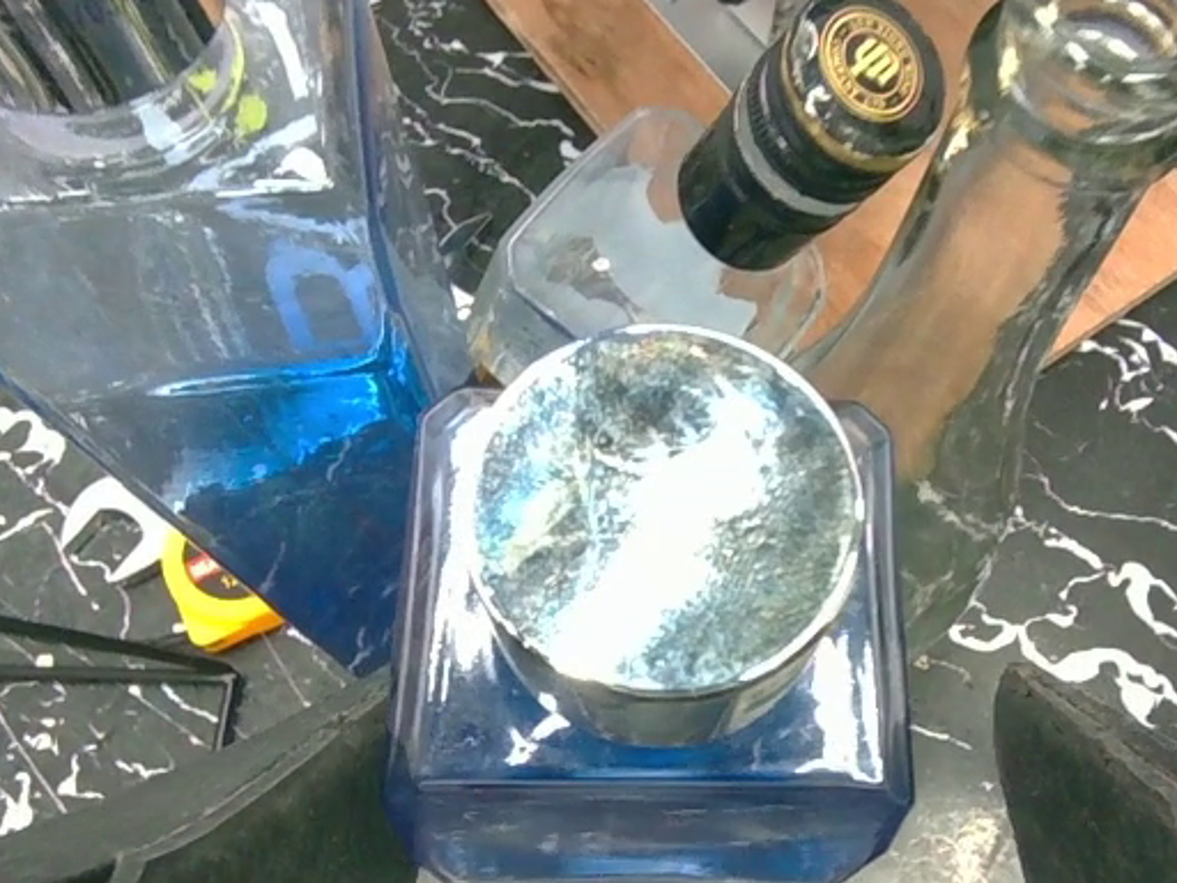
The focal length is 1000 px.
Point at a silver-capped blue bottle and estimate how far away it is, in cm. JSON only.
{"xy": [654, 667], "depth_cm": 7.7}
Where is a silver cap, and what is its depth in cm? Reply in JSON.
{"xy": [667, 511], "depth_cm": 8.0}
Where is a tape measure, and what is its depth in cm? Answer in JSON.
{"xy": [226, 615], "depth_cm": 36.3}
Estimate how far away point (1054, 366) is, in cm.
45.2
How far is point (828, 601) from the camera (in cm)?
7.9
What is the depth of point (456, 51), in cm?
47.9
